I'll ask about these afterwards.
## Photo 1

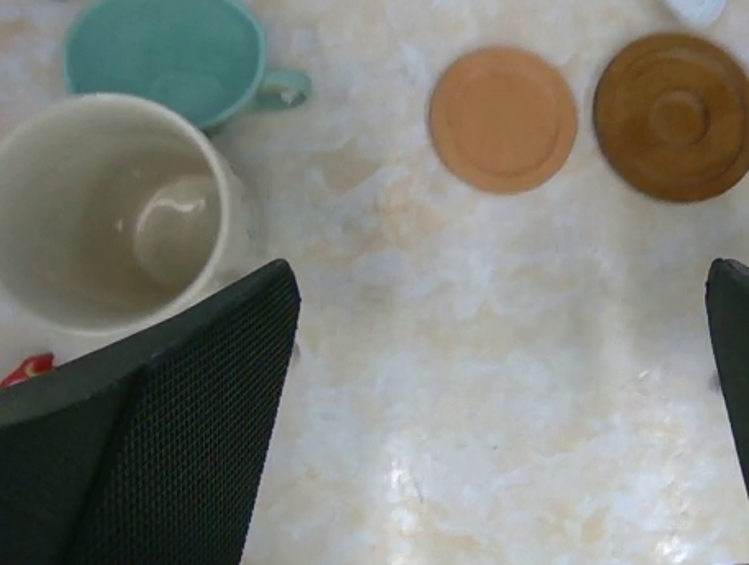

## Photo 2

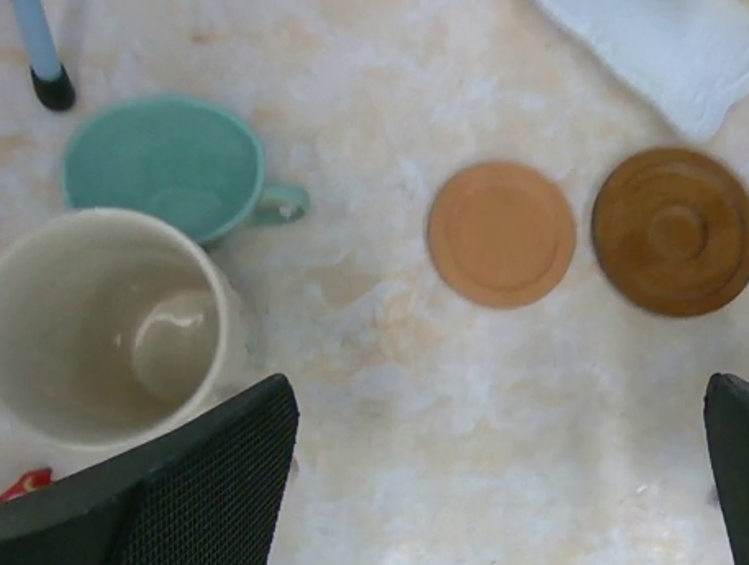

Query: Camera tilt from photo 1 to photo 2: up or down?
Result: up
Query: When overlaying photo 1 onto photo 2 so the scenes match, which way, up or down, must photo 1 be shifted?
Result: down
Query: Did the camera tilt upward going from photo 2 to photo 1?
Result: no
